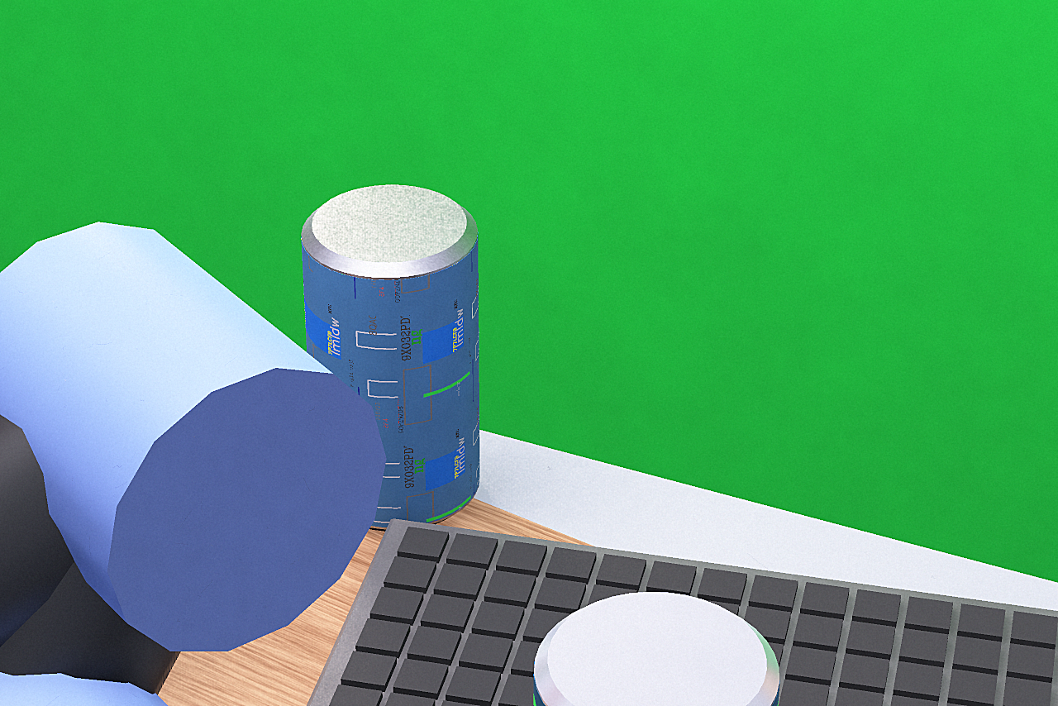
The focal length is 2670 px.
1. What's the z-distance of the can @ <402, 336> from the camera?
0.99 m
2. From the camera, how far is pixel <203, 353>?
0.62 m
3. At what distance from the camera does pixel <366, 57> appear?
1.38 m
4. How much distance separates the camera from pixel <888, 526>?
1.39 m
